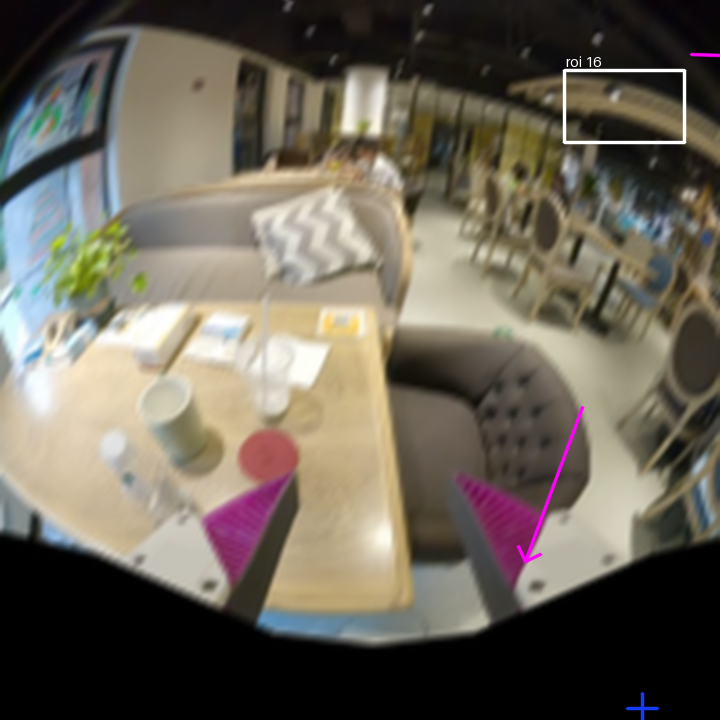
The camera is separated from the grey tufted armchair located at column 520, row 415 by 2.3 ft.
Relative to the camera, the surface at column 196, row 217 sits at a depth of 4.5 ft.
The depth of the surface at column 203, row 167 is 7.8 ft.
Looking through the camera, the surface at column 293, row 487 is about 0.5 ft away.
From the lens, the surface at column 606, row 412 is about 4.9 ft away.
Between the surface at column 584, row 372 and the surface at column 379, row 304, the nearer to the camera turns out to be the surface at column 379, row 304.
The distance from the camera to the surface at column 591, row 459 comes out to 4.0 ft.
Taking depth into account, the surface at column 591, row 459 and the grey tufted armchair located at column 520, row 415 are 3.4 ft apart.
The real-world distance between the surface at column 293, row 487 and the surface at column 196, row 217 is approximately 5.6 ft.
